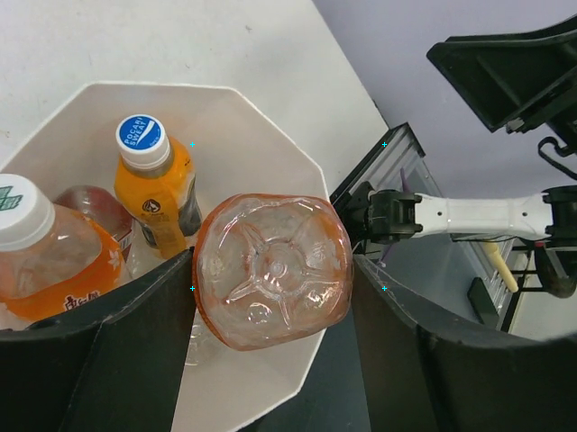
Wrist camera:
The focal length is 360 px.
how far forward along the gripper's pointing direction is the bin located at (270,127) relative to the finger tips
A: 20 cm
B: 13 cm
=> B: 13 cm
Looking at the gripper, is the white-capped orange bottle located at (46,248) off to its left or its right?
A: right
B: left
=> B: left
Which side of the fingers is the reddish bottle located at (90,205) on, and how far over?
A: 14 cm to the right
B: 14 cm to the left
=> B: 14 cm to the left
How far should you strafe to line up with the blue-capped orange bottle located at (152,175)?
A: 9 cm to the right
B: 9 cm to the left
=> B: 9 cm to the left
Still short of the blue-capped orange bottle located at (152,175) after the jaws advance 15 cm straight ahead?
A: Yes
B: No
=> B: No
